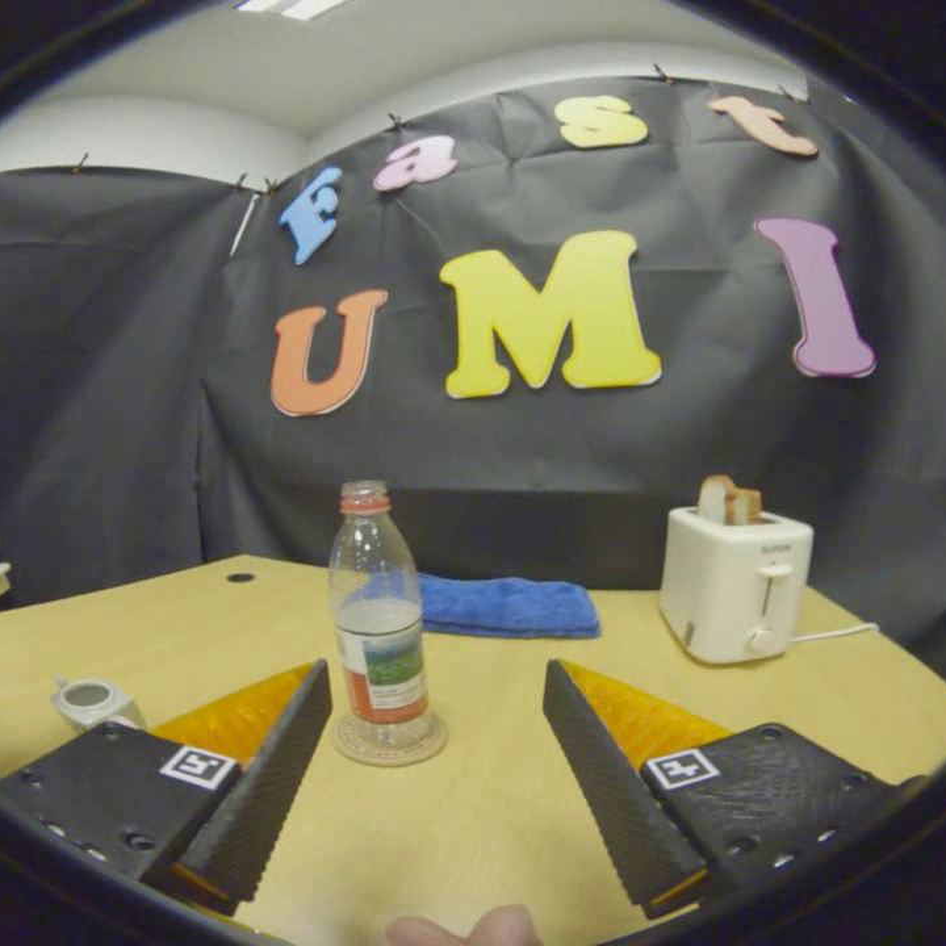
The width across the bottle at pixel <371, 566> works out to 0.054 m.
The blue cloth at pixel <506, 606> and the bottle at pixel <371, 566> sit about 0.335 m from each other.
